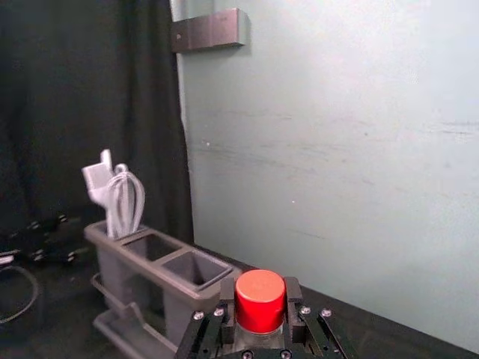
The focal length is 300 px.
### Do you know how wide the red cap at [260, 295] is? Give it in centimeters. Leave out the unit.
2.4

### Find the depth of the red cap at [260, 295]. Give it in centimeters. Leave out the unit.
14.3

